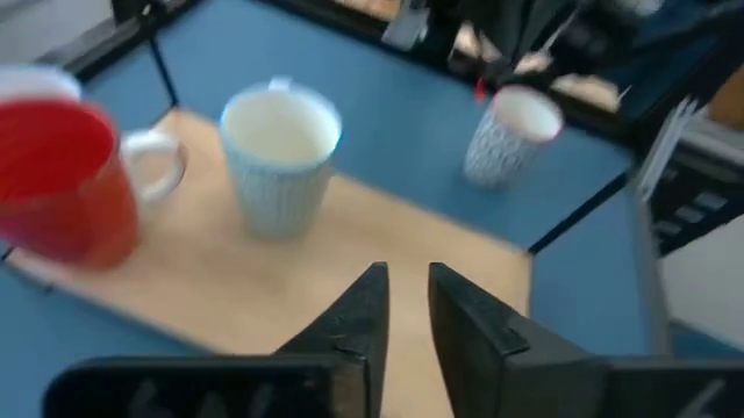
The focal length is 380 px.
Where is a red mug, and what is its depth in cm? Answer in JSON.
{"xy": [73, 192], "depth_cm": 20.4}
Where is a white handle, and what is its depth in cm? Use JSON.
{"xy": [145, 143], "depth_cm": 24.7}
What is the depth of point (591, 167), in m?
0.560
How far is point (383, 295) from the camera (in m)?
0.082
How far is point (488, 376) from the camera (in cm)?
6.4
